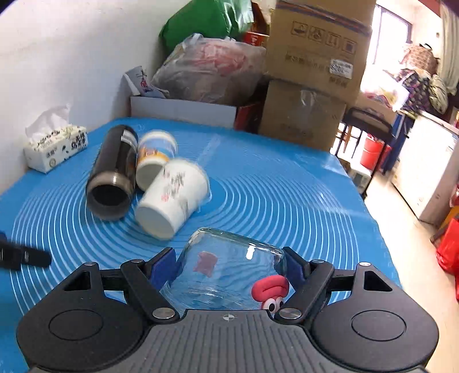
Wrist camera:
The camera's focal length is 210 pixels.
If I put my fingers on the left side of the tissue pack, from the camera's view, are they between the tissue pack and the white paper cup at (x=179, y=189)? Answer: no
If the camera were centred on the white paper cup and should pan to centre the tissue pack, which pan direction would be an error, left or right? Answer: right
